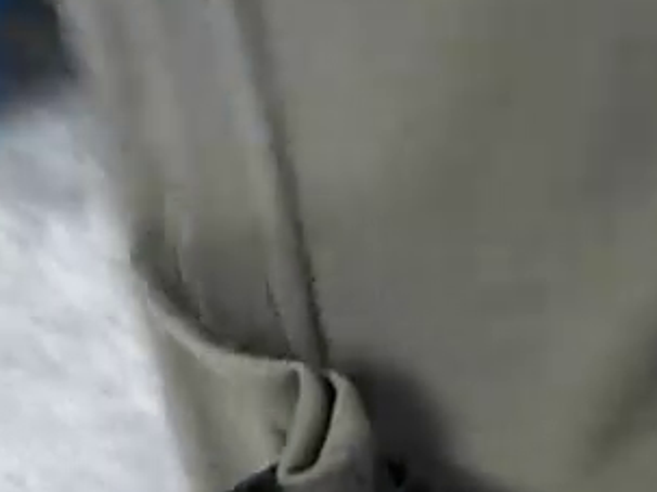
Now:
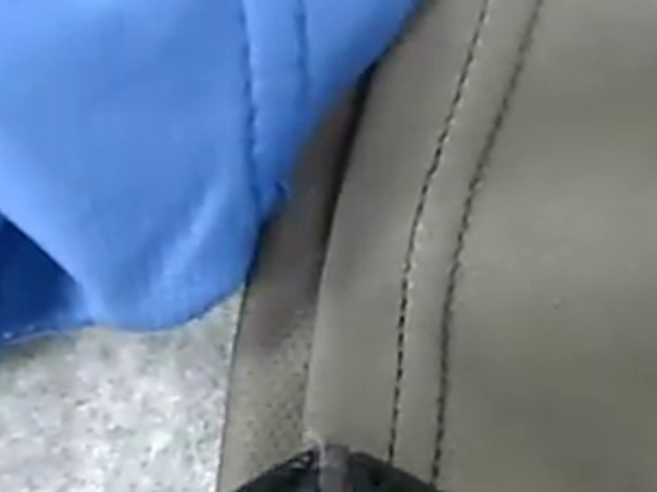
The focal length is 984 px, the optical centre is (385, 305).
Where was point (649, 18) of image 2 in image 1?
out of view
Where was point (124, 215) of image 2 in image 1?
out of view
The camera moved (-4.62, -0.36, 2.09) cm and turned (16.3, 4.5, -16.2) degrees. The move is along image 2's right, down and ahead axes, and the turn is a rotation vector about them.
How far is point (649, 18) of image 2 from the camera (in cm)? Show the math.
Match in image 1: out of view, so can't triangulate
Estimated depth ≈ 12.7 cm
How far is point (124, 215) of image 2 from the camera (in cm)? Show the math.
Match in image 1: out of view, so can't triangulate
Estimated depth ≈ 10.4 cm
